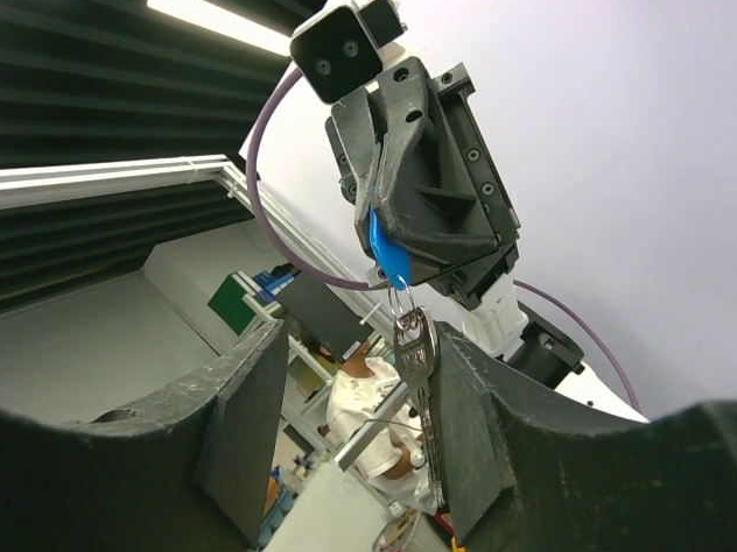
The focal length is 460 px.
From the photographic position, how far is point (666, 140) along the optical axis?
603 mm

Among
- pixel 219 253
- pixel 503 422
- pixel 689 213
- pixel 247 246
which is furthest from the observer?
pixel 247 246

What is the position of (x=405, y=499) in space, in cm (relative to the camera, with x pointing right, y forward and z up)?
(12.3, 154.0, -75.1)

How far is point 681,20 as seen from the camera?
0.563m

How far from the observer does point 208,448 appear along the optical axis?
67 mm

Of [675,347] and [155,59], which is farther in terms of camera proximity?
[155,59]

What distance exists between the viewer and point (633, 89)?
60.0cm

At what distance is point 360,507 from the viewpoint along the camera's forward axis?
2804 millimetres

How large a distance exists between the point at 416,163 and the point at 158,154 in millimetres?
3131

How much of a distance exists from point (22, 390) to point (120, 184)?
8.579 feet

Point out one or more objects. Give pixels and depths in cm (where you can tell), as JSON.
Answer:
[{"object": "blue plastic tag", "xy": [388, 254], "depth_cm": 14.3}, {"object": "silvery key", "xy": [415, 351], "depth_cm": 14.1}, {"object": "small keyring", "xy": [400, 301]}]

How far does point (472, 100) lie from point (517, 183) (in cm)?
13.9

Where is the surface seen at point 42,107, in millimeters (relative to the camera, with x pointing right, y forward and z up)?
(-1471, 2036, 761)

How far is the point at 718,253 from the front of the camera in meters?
0.620

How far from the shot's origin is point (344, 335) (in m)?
0.968

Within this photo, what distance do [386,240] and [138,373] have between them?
3.288 m

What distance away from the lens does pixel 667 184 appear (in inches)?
24.32

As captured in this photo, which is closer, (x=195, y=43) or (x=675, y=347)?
(x=675, y=347)
